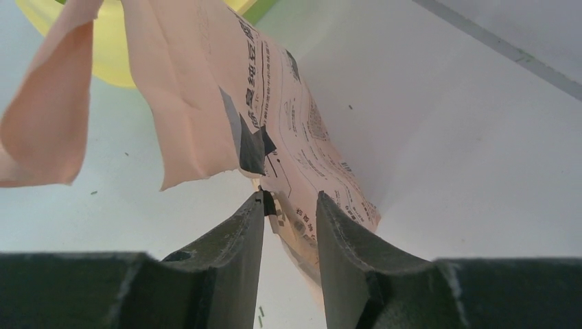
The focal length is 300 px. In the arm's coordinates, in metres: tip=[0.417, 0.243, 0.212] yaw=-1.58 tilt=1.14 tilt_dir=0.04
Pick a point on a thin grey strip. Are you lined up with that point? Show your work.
Thin grey strip: at (568, 86)
Spot straight below the gripper: (308, 221)
Gap right in the picture ≈ 0.323 m
Gap up in the picture ≈ 0.164 m
Picture right, in the arm's axes = (cos(yaw), sin(yaw)) = (cos(-1.58), sin(-1.58)) = (-0.009, -1.000)
Picture up, in the arm's axes = (-sin(yaw), cos(yaw)) = (1.000, -0.009)
Move = gap right × picture right + gap up × picture up = 0.323 × (-0.009, -1.000) + 0.164 × (1.000, -0.009) = (0.161, -0.324) m
Target = tip + move = (0.417, 0.243) + (0.161, -0.324) = (0.578, -0.081) m
Length of the move = √(0.161² + (-0.324)²) = 0.362 m
Lined up (within 0.02 m)? 0.362 ≥ 0.02, so no
